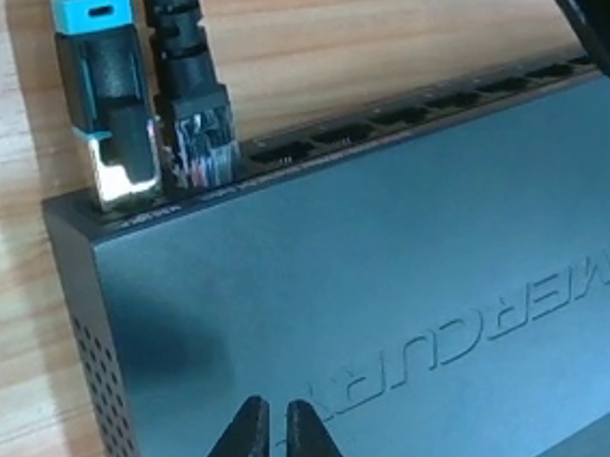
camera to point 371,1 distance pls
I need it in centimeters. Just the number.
18.0
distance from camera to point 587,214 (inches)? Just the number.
7.9
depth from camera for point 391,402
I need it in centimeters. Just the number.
18.2
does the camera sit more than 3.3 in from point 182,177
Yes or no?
Yes
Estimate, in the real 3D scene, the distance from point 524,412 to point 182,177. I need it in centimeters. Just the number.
11.4
